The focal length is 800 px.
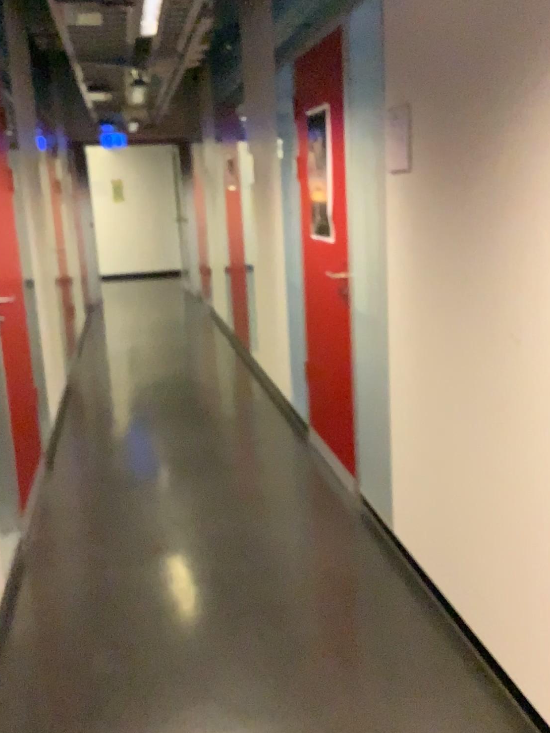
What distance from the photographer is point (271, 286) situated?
4.82m

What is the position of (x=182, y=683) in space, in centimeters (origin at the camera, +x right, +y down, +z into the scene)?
(-28, 96, 246)

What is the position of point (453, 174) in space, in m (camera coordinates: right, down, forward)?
(0.52, -0.56, 2.32)

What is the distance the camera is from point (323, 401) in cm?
403

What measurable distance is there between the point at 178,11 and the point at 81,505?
2.40m

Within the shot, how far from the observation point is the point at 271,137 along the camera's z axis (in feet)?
15.3

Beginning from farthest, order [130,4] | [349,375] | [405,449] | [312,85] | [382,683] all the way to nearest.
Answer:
1. [312,85]
2. [349,375]
3. [130,4]
4. [405,449]
5. [382,683]

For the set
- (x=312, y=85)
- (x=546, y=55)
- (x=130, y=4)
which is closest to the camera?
(x=546, y=55)

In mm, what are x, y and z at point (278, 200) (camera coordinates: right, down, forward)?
(21, -950, 4575)

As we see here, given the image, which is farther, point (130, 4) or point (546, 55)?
point (130, 4)

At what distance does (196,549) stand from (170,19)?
8.09 feet

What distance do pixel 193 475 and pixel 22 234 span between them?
153 cm

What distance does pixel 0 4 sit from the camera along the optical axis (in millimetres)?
4292

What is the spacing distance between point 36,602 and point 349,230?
1.94m

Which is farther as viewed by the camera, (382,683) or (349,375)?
(349,375)

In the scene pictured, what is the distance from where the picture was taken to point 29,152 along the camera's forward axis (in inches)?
172

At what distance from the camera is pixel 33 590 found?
3.08m

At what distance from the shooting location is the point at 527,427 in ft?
6.63

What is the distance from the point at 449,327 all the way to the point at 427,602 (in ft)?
3.34

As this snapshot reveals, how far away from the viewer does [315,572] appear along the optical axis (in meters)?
3.13

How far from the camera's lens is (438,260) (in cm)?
251

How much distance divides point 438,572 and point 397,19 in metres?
1.83

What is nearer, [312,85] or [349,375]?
[349,375]
